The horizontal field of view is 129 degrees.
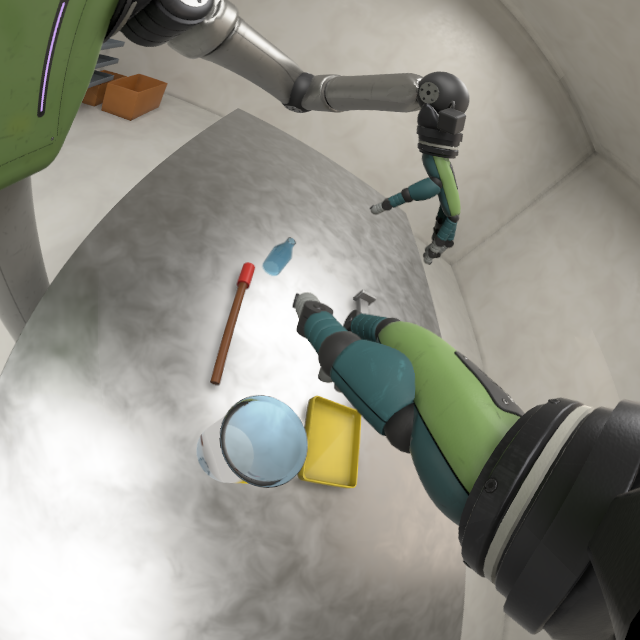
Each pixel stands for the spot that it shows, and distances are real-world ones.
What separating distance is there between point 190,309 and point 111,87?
2.806m

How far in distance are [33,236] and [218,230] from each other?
0.387 m

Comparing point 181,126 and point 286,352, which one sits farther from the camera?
point 181,126

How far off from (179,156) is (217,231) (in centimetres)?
30.0

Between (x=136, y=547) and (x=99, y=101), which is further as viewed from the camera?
(x=99, y=101)

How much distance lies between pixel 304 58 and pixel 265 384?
3281 mm

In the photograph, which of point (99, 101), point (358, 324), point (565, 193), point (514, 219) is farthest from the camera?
point (514, 219)

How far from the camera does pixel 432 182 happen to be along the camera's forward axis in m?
0.335

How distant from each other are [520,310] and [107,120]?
490.0 cm

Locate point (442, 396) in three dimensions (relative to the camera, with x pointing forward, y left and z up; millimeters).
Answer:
(81, -39, -24)

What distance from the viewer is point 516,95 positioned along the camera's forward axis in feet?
6.556

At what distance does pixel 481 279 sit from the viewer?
3.645 m

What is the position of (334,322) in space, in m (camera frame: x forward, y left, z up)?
(0.138, -0.007, -0.001)

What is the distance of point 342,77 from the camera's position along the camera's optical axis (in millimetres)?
363

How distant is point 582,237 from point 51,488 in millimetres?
4312

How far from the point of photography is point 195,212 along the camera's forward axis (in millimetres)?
552

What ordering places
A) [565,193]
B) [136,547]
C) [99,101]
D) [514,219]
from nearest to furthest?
1. [136,547]
2. [99,101]
3. [565,193]
4. [514,219]

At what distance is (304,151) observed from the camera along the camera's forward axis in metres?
1.071

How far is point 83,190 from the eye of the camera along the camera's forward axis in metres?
1.215

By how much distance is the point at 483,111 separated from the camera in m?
2.290

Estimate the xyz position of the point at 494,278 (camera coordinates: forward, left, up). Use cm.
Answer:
(344.0, -245.7, 58.4)

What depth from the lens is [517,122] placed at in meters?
2.271
